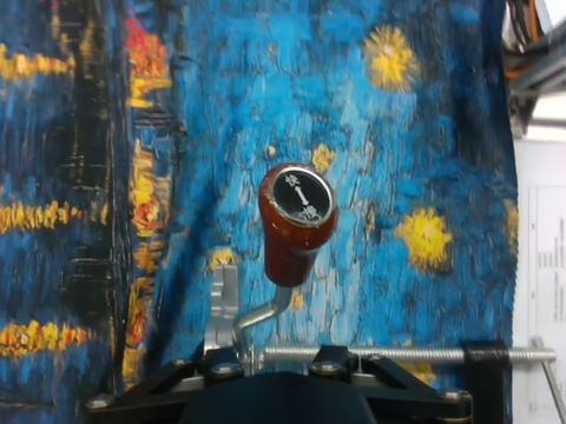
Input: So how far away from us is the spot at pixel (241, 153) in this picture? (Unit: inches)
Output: 19.6
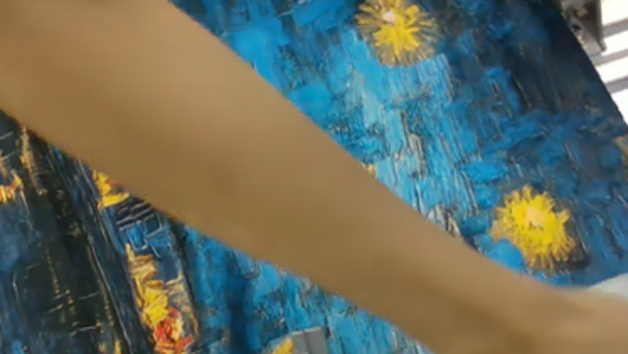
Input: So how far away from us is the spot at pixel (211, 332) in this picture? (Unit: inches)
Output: 19.9
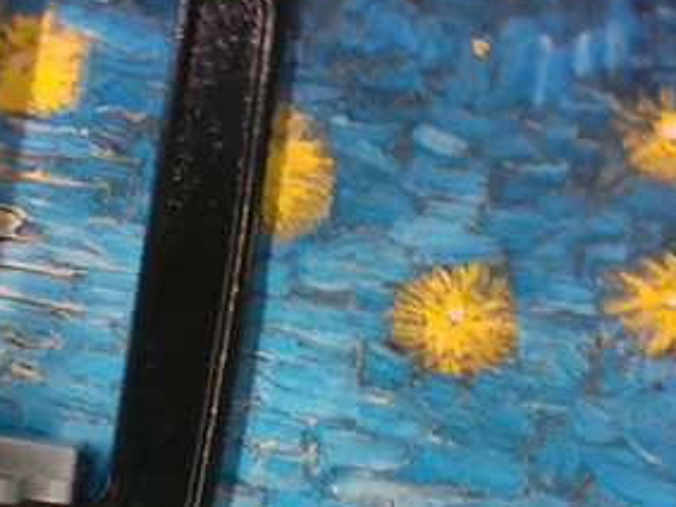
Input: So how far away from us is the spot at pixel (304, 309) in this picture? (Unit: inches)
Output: 18.0
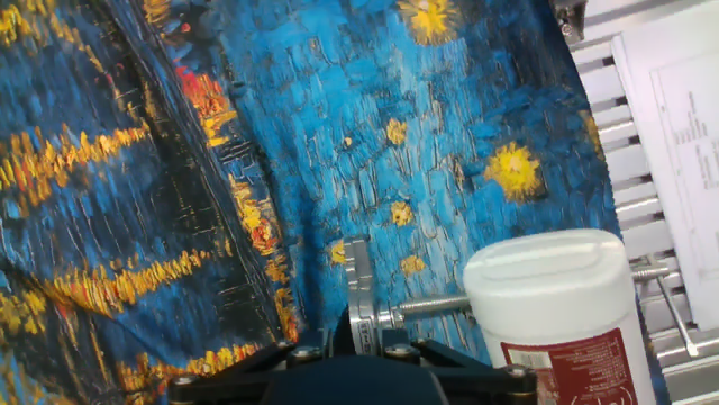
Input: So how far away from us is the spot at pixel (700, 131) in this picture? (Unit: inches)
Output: 18.4
